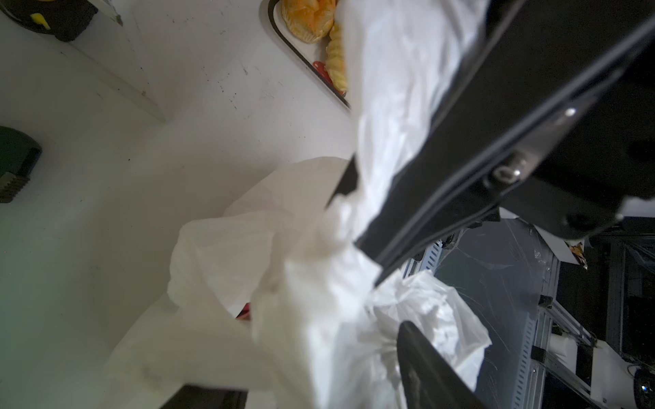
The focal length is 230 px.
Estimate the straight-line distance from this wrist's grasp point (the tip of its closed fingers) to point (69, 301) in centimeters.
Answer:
29.9

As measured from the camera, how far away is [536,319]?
0.586 meters

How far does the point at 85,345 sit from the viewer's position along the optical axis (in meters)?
0.234

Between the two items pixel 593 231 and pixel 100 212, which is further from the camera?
pixel 100 212

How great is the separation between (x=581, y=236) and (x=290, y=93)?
36.4 cm

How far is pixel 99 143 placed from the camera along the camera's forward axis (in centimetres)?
25.6

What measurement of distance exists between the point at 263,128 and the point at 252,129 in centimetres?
1.6

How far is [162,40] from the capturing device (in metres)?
0.294

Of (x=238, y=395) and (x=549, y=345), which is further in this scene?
(x=549, y=345)

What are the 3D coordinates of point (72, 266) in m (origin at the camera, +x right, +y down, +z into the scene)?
(-0.264, 0.060, 0.236)

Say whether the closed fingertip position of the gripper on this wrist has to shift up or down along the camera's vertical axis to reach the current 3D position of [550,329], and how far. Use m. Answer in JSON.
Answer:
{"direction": "down", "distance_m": 0.262}

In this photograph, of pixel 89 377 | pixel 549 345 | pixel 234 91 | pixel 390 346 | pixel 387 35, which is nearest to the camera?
pixel 387 35

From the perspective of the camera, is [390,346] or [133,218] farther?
[133,218]

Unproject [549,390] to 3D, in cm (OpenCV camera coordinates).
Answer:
(56.9, 44.6, 58.2)

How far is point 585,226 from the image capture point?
0.235 feet

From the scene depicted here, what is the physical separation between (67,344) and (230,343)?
0.957 ft

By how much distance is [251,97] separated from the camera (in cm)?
33.4

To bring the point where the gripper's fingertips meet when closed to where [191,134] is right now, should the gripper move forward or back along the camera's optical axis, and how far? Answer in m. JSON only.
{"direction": "forward", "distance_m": 0.202}

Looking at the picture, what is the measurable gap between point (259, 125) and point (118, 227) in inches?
8.05

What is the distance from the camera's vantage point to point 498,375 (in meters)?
0.499

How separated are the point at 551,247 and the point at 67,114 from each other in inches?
40.07

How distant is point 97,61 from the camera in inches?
10.34

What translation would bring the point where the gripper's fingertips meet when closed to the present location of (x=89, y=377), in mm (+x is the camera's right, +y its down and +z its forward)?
(-242, 115, 138)

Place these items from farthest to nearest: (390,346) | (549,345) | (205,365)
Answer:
(549,345) > (390,346) > (205,365)

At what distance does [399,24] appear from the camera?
0.140 ft

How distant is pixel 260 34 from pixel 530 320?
0.833 metres

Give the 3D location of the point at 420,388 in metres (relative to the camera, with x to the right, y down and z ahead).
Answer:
(0.030, 0.056, 0.073)
